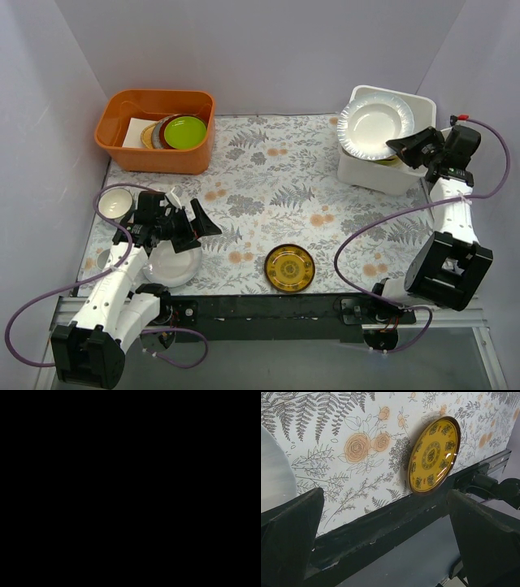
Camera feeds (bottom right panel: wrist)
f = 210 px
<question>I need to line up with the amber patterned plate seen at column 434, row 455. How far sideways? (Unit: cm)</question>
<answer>My estimate is 8.9cm right.</answer>
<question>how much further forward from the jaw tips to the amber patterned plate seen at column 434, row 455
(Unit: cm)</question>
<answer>Around 18.9cm forward.</answer>
